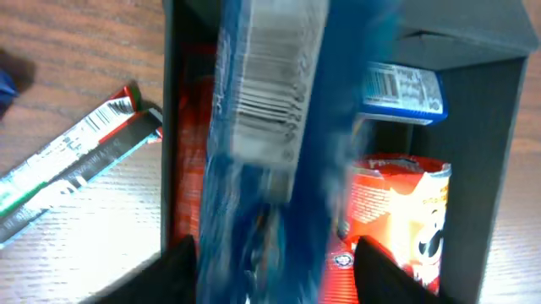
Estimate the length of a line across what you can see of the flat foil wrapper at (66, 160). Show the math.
Physical size ≈ 2.9 cm
Edge pixels: (53, 140), (84, 185)
Apparent size = √((84 − 53)² + (185 − 140)²) = 55 px
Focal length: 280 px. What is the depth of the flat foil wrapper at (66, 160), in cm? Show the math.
Depth = focal length × physical size ÷ apparent size = 280 × 2.9 ÷ 55 = 14.8 cm
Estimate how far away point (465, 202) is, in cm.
18.9
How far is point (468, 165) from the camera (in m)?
0.19
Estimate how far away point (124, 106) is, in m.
0.16
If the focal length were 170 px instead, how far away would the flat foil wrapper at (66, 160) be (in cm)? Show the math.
Depth = focal length × physical size ÷ apparent size = 170 × 2.9 ÷ 55 = 9.0 cm
